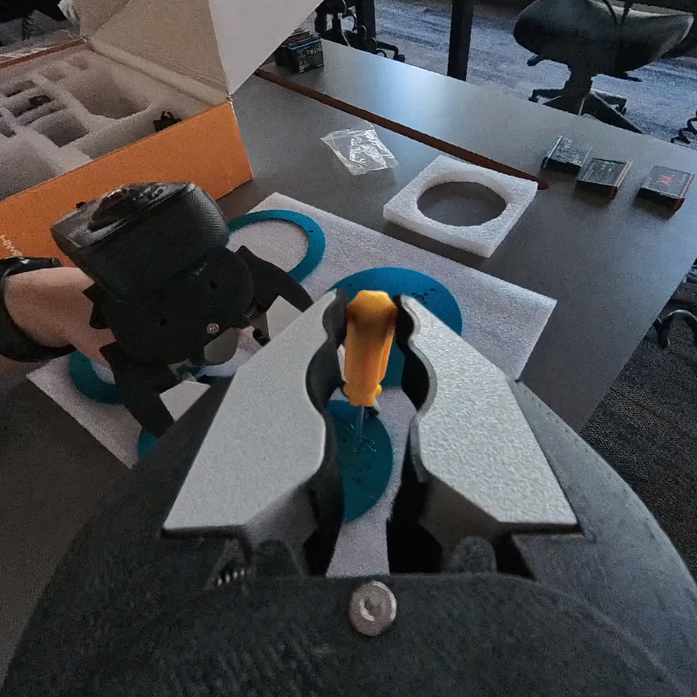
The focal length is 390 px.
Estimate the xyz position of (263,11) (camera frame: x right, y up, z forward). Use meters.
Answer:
(-0.078, 0.324, 0.373)

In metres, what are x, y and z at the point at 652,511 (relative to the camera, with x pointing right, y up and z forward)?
(0.673, -0.356, 0.816)

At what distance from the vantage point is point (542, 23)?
4.136 ft

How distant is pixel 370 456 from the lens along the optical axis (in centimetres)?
25.1

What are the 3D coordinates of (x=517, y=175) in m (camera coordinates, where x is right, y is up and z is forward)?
(0.191, 0.192, 0.413)

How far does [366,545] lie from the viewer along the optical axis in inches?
8.84

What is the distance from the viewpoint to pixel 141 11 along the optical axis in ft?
1.734

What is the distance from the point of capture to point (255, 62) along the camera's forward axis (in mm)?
395

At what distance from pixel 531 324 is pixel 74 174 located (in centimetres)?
39.1

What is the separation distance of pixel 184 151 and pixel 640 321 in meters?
0.434

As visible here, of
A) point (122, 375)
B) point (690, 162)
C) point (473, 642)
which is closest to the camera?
point (473, 642)

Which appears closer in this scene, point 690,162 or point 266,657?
point 266,657

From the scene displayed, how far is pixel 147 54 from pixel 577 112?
163.5 centimetres

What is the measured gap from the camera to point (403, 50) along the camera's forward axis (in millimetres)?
2416

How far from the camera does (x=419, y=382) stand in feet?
0.333

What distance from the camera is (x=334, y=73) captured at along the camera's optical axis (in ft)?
2.034

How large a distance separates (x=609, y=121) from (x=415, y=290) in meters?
1.757

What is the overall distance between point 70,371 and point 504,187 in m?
0.418

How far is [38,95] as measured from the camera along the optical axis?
0.487 m

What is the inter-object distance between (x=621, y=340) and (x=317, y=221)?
0.294 m

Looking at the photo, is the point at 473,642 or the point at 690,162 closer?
the point at 473,642

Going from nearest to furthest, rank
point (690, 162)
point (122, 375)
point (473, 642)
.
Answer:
point (473, 642) → point (122, 375) → point (690, 162)
